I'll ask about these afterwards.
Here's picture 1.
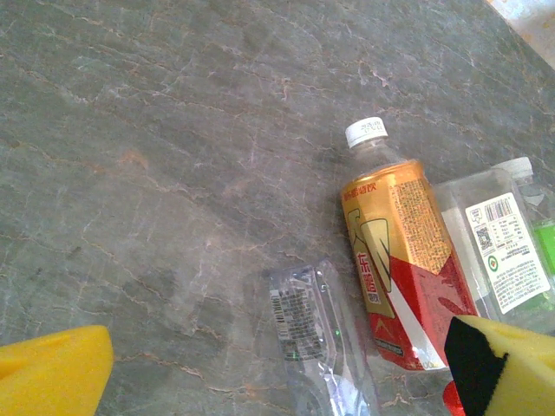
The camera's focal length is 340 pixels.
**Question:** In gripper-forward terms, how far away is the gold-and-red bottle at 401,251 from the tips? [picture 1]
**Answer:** 12.4 cm.

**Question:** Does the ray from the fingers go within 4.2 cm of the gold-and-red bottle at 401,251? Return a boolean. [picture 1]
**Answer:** False

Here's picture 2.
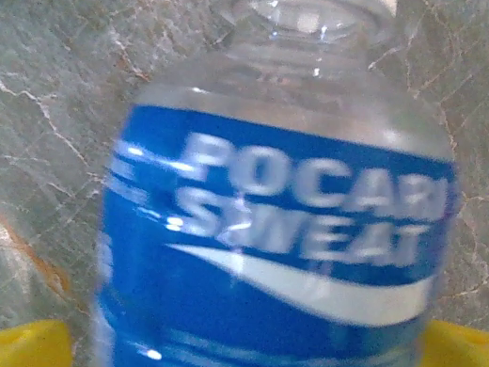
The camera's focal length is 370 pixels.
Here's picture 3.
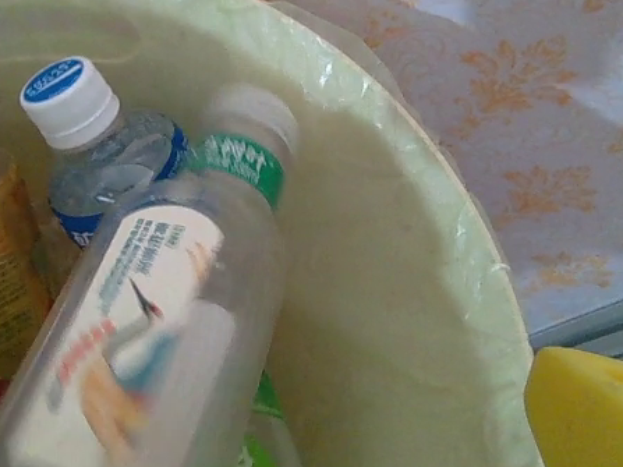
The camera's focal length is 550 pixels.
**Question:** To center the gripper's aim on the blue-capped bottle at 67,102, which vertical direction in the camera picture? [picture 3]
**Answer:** Up.

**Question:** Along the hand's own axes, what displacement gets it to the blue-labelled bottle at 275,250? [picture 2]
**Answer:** Right by 0.5 cm, up by 3.9 cm, back by 1.9 cm.

